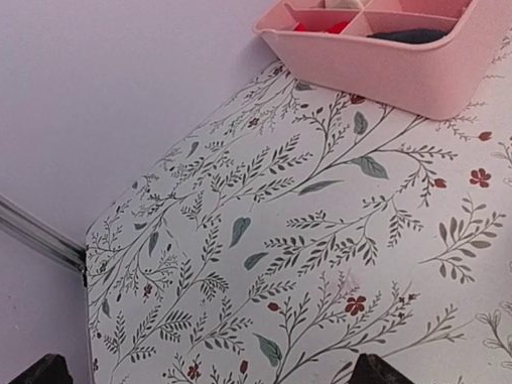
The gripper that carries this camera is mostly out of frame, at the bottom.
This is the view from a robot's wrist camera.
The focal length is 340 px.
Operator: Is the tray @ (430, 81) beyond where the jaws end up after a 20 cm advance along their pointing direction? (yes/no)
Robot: no
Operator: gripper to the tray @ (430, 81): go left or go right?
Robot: right
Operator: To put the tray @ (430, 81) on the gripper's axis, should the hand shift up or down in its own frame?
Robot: up
